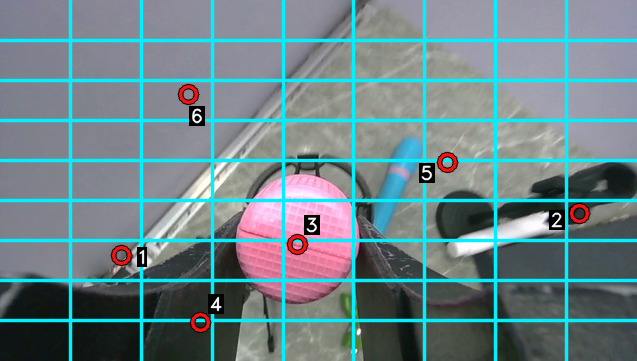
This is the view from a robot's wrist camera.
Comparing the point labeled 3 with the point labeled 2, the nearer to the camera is the point labeled 3.
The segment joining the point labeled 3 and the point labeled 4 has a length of 4.0cm.
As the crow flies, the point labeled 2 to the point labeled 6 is 44.1cm.
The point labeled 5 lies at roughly 58.6cm from the camera.
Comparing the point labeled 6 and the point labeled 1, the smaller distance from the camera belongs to the point labeled 6.
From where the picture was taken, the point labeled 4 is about 7.6cm away.
